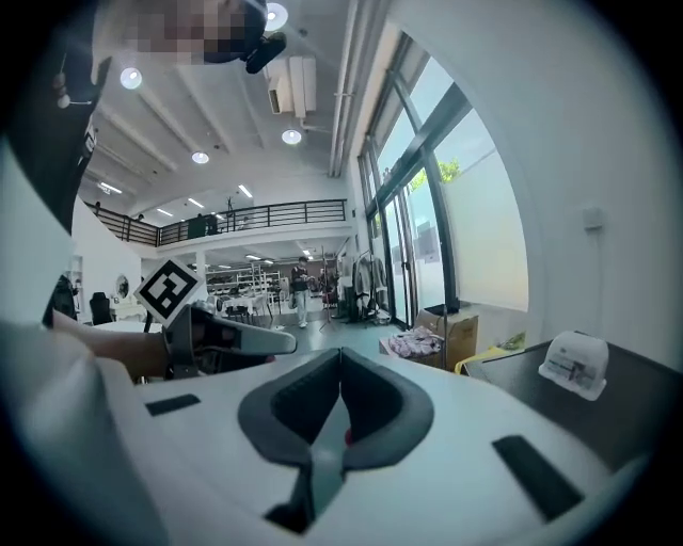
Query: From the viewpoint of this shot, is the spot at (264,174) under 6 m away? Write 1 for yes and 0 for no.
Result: 1
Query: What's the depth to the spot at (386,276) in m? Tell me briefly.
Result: The range from the camera to the spot at (386,276) is 3.07 m.
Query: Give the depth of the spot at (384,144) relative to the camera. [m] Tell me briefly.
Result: The spot at (384,144) has a depth from the camera of 2.60 m.
